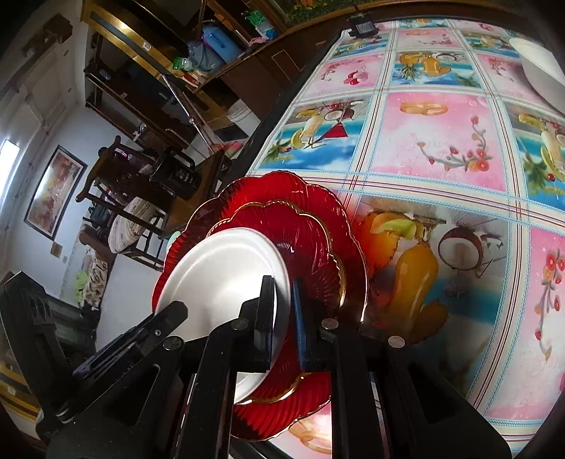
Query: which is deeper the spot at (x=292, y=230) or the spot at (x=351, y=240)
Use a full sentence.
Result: Of the spot at (x=292, y=230) and the spot at (x=351, y=240), the one farther from the camera is the spot at (x=292, y=230).
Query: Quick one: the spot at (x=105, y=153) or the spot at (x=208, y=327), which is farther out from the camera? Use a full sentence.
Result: Given the spot at (x=208, y=327) and the spot at (x=105, y=153), the farther one from the lens is the spot at (x=105, y=153).
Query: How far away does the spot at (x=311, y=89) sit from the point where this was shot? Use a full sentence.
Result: The distance from the camera to the spot at (x=311, y=89) is 299 millimetres.
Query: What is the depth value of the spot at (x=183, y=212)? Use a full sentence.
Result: From where the picture was taken, the spot at (x=183, y=212) is about 972 millimetres away.
